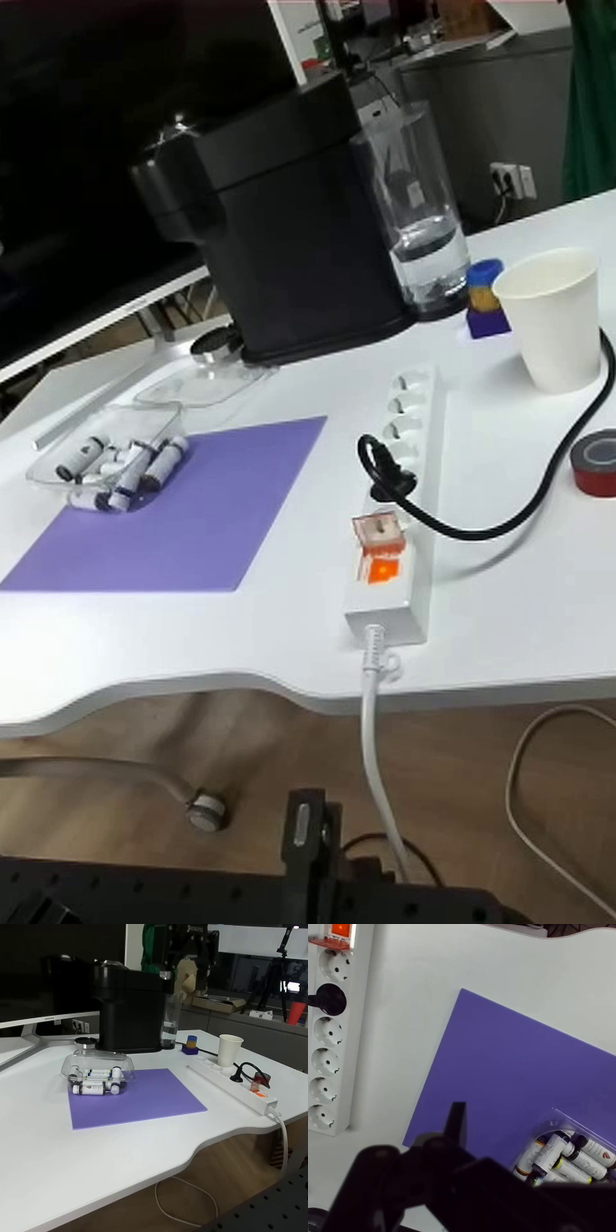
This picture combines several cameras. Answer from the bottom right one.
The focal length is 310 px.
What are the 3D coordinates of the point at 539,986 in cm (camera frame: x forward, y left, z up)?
(39.9, -10.1, 11.8)

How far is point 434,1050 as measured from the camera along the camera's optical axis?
1.474ft

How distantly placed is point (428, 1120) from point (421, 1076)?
6.9cm

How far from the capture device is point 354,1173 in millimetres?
100

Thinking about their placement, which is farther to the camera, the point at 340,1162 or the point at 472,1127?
the point at 340,1162

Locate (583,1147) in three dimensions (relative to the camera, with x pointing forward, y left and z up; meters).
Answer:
(0.426, -0.169, -0.098)

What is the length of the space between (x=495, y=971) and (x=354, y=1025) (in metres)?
0.20

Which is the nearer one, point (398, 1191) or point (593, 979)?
point (398, 1191)

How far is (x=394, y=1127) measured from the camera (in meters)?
0.50

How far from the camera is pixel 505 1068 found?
43.8 cm

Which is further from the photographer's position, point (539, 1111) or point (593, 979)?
point (539, 1111)

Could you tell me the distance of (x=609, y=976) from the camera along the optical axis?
14.97 inches

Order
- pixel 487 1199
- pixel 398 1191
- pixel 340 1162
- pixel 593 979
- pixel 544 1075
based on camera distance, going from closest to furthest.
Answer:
pixel 487 1199
pixel 398 1191
pixel 593 979
pixel 544 1075
pixel 340 1162

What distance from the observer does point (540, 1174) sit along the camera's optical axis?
453mm

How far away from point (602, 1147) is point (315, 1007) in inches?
16.76

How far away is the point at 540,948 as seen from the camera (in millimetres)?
386

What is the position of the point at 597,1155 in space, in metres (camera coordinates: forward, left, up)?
(0.425, -0.190, -0.109)

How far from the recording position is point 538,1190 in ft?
0.27

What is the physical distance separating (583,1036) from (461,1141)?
328 millimetres

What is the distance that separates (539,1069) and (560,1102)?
0.193ft

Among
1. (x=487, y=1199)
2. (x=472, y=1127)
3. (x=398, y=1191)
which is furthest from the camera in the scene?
(x=472, y=1127)

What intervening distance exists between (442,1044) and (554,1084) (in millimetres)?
167

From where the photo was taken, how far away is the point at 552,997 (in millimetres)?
400
